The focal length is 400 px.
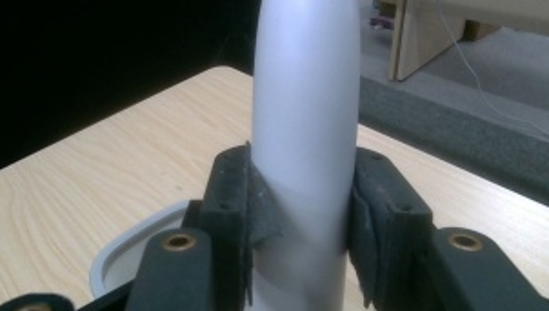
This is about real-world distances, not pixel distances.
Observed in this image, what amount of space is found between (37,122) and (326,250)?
62.9 cm

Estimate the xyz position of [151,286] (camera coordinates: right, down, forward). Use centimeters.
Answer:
(-1.8, 1.9, 5.8)

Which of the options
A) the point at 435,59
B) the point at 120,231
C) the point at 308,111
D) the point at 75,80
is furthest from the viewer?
the point at 435,59

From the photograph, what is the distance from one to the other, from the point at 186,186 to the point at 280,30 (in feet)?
1.10

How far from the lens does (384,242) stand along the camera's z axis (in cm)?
7.6

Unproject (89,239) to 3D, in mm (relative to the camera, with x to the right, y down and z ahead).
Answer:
(-168, 76, 353)

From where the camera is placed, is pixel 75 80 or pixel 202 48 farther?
pixel 202 48

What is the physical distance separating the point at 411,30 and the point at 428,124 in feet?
1.23

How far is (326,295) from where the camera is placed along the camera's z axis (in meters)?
0.09

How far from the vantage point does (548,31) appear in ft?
4.08

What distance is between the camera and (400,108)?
1.62 metres

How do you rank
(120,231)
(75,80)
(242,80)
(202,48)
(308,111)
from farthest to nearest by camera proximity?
1. (202,48)
2. (75,80)
3. (242,80)
4. (120,231)
5. (308,111)

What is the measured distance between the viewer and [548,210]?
1.141 feet

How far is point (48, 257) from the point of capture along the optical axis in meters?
0.34

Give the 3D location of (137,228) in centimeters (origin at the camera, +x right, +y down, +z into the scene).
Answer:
(-7.6, 4.0, 21.5)

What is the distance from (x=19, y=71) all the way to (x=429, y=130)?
1424mm

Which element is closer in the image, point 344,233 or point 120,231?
point 344,233

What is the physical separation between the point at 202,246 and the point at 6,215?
1.339ft

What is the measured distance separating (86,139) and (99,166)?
63 millimetres

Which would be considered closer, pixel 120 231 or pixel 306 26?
pixel 306 26

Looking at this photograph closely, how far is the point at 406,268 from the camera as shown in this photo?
0.247ft

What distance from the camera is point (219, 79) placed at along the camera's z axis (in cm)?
56.3

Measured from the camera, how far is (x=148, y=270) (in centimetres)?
6.1
